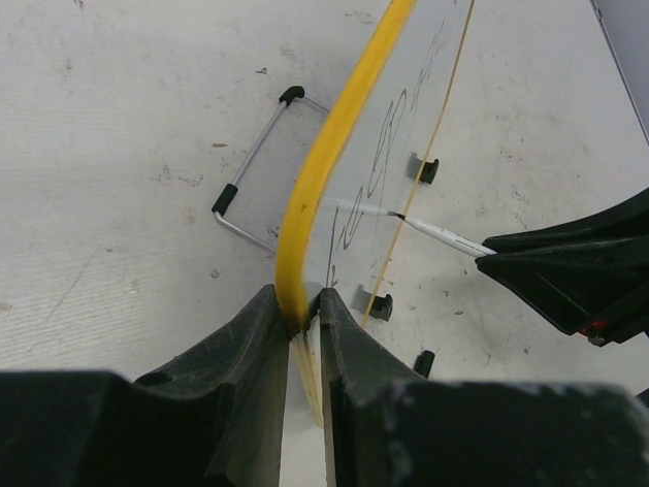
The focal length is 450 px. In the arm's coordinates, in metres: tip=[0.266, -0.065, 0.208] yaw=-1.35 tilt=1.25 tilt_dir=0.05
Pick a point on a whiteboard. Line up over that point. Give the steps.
Whiteboard: pixel (320, 218)
Going straight down, the gripper lands at: (301, 295)
Gap right in the image ≈ -0.018 m, after correcting for the viewing angle (in raw pixels, the point is right of the landing spot)
Gap up in the image ≈ 0.008 m
Image right, in the arm's axes = (cos(yaw), sin(yaw)) = (cos(-1.35), sin(-1.35)) = (0.219, -0.976)
Image up, in the arm's axes = (-sin(yaw), cos(yaw)) = (0.976, 0.219)
Move = gap right × image right + gap up × image up = -0.018 × (0.219, -0.976) + 0.008 × (0.976, 0.219) = (0.004, 0.019) m
New position = tip + move = (0.266, -0.065) + (0.004, 0.019) = (0.270, -0.046) m
Length of the move = √(0.004² + 0.019²) = 0.019 m
Lined up to begin with (within 0.02 m)? 0.019 < 0.02, so yes
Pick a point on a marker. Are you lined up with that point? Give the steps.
Marker: pixel (472, 249)
Going straight down, the gripper lands at: (301, 295)
Gap right in the image ≈ 0.182 m
Gap up in the image ≈ 0.072 m
Image right, in the arm's axes = (cos(yaw), sin(yaw)) = (cos(-1.35), sin(-1.35)) = (0.219, -0.976)
Image up, in the arm's axes = (-sin(yaw), cos(yaw)) = (0.976, 0.219)
Move = gap right × image right + gap up × image up = 0.182 × (0.219, -0.976) + 0.072 × (0.976, 0.219) = (0.110, -0.162) m
New position = tip + move = (0.266, -0.065) + (0.110, -0.162) = (0.376, -0.227) m
Length of the move = √(0.110² + (-0.162)²) = 0.196 m
Lined up (within 0.02 m)? 0.196 ≥ 0.02, so no
